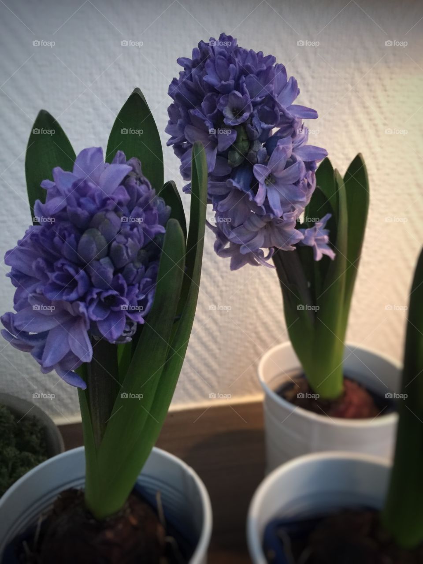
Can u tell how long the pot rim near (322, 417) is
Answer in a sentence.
It's 0.097 m long.
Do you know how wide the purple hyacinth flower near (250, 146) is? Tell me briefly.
Approximately 0.094 m.
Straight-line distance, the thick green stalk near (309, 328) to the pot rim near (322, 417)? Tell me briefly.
0.095 m
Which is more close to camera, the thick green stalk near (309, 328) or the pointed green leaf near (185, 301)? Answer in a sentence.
The pointed green leaf is closest.
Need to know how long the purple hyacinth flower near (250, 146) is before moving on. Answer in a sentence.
It comes to about 0.152 m.
